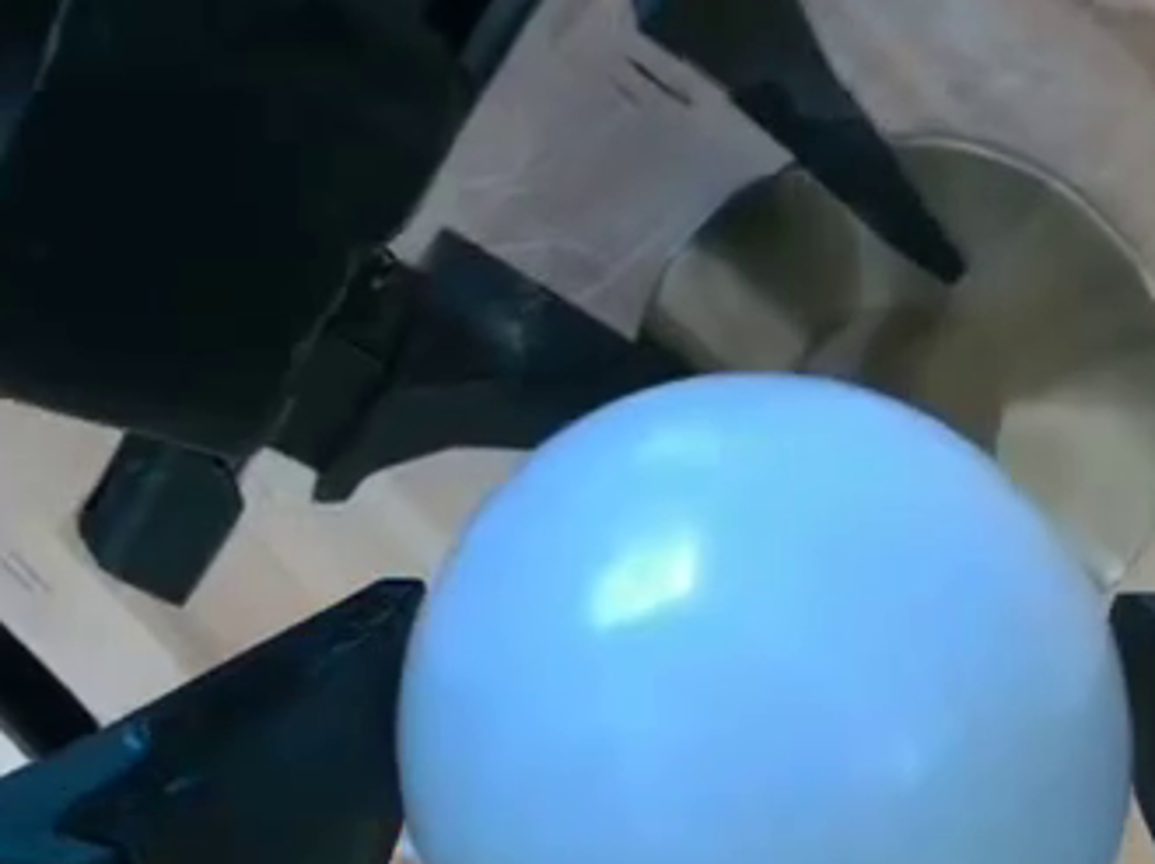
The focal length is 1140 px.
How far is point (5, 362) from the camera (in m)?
0.10
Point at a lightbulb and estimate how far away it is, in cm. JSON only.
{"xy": [771, 750], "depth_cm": 8.2}
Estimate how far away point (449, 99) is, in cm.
10.1
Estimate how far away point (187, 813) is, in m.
0.07
